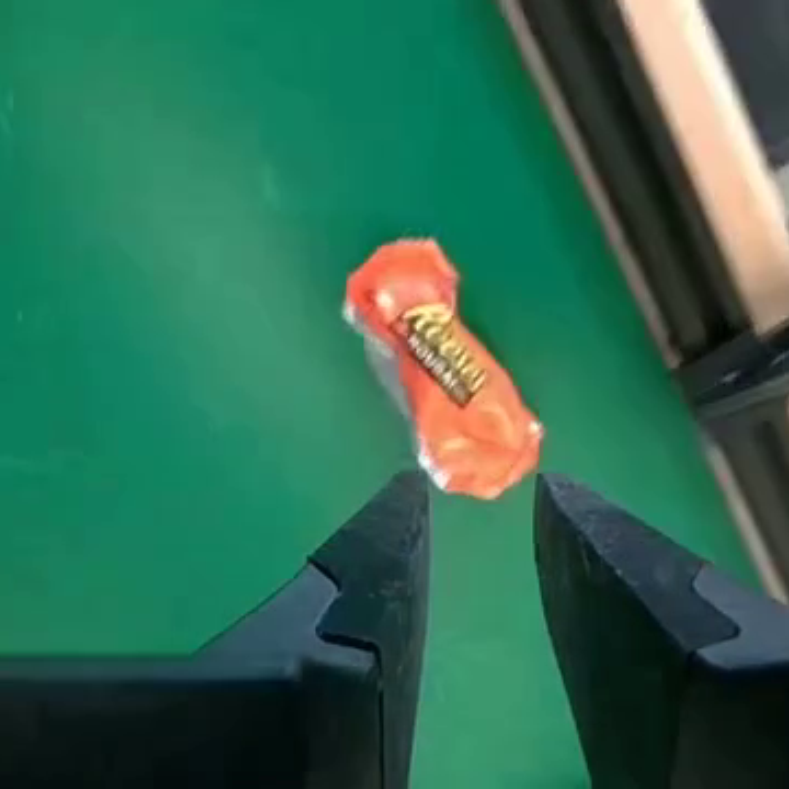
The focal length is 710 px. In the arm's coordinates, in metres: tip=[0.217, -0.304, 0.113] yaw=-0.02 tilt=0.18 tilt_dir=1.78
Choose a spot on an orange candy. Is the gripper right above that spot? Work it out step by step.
Orange candy: at (474, 424)
Spot straight below the gripper: (480, 400)
Offset right in the image ~ -0.001 m
Offset up in the image ~ -0.007 m
Image right, in the arm's axes = (cos(yaw), sin(yaw)) = (cos(-0.02), sin(-0.02)) = (1.000, -0.020)
Image up, in the arm's axes = (-sin(yaw), cos(yaw)) = (0.020, 1.000)
Move = offset right * image right + offset up * image up = -0.001 * (1.000, -0.020) + (-0.007) * (0.020, 1.000) = (-0.001, -0.007) m
Target = tip + move = (0.217, -0.304) + (-0.001, -0.007) = (0.216, -0.311) m
Length of the move = sqrt((-0.001)**2 + (-0.007)**2) = 0.007 m
Lined up (within 0.02 m)? 0.007 < 0.02, so yes
